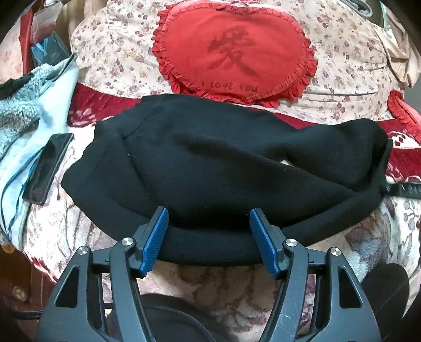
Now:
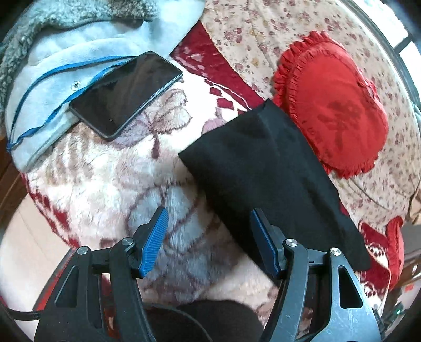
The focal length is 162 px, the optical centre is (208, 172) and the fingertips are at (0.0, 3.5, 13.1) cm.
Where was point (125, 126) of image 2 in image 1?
[47, 190]
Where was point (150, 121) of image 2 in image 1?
[57, 180]
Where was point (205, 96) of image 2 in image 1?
[89, 137]
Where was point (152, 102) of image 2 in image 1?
[58, 167]
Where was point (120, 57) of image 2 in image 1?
[36, 153]
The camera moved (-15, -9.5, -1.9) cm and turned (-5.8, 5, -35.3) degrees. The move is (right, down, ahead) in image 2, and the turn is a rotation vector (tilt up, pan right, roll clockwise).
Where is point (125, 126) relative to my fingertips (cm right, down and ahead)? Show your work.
Match in image 1: (47, 190)
Lens distortion: too large to triangulate
Depth by eye ≈ 15.3 cm
Right of the camera ≈ -9.0 cm
Down from the camera ≈ -5.0 cm
From the fingertips = (right, down, depth) − fingertips = (-9.0, -5.0, 15.3) − (0.0, 3.5, 13.1) = (-9.0, -8.5, 2.2) cm
Between the fingers? no
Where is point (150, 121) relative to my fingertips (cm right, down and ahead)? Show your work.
Match in image 1: (57, 180)
Lens distortion: too large to triangulate
Depth by eye ≈ 16.7 cm
Right of the camera ≈ -6.6 cm
Down from the camera ≈ -5.6 cm
From the fingertips = (right, down, depth) − fingertips = (-6.6, -5.6, 16.7) − (0.0, 3.5, 13.1) = (-6.6, -9.1, 3.6) cm
Between the fingers? no
